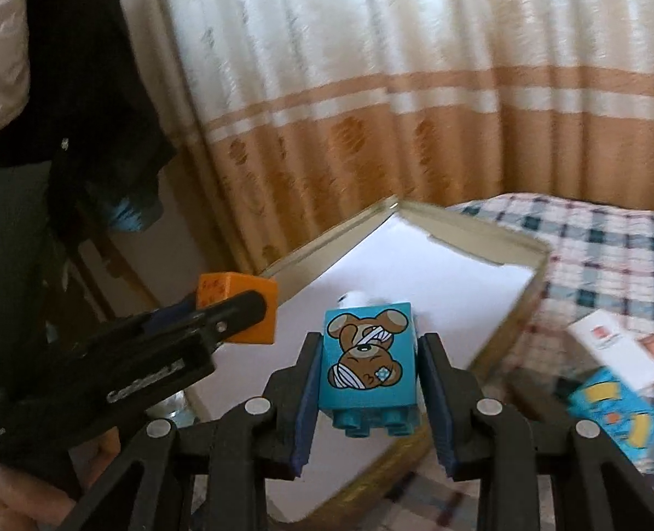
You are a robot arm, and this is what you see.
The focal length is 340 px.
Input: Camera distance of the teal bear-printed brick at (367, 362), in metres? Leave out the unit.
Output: 0.103
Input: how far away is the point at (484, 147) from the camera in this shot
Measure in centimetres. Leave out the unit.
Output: 44.9
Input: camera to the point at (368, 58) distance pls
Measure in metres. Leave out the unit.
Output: 0.561
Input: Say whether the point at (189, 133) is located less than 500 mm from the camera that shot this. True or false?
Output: false
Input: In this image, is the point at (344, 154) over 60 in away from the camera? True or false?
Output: false
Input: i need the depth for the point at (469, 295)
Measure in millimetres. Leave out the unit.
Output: 279
